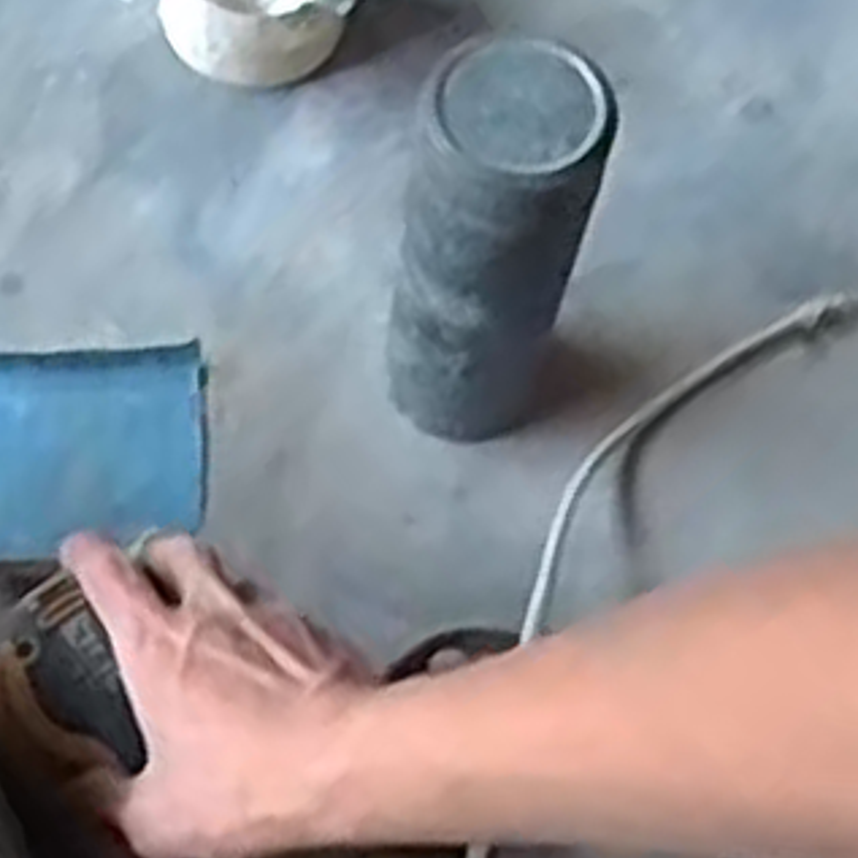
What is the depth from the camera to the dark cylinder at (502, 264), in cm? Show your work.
Opposite edges: (539, 37), (438, 437)
Real span parallel to the image plane ≈ 16.7 cm
Apparent span = √((539 - 438)² + (437 - 37)²) = 413 px
Focal length ≈ 1710 px
Depth = focal length × real span / apparent span = 1710 × 16.7 / 413 = 69.1 cm
